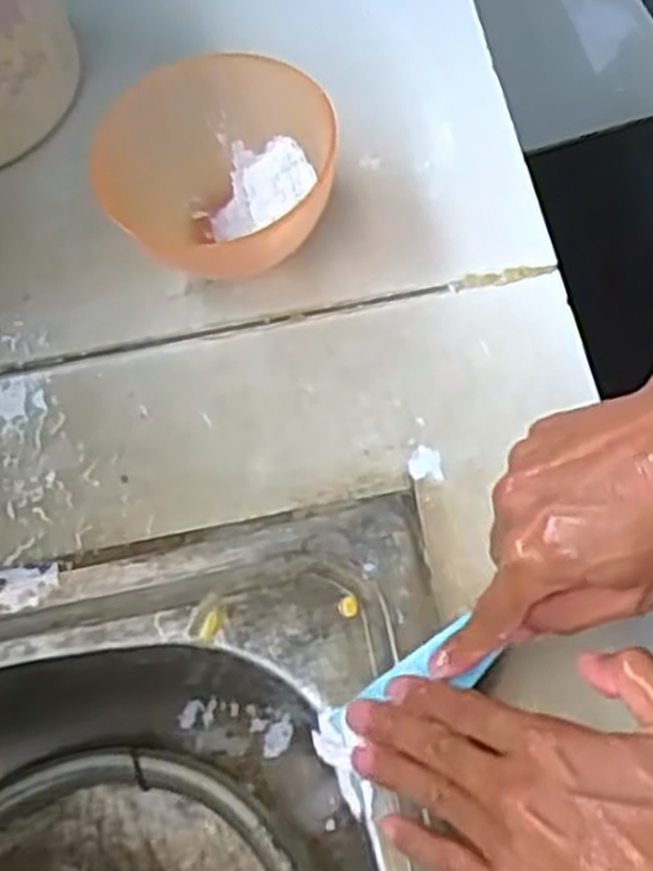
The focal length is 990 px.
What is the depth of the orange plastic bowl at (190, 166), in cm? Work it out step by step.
Opposite edges: (89, 166), (335, 166)
Real size ≈ 13.1 cm
Size in pixels = 335 - 89 = 246 px
Depth = focal length × real size / size in pixels = 990 × 13.1 / 246 = 52.7 cm
